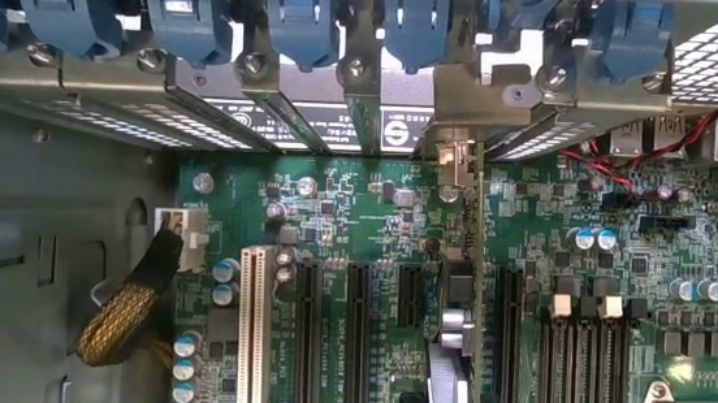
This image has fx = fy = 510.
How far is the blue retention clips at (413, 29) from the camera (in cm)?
8.9
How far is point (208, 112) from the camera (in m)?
0.126
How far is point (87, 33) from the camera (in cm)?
8.9
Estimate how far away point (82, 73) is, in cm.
9.8
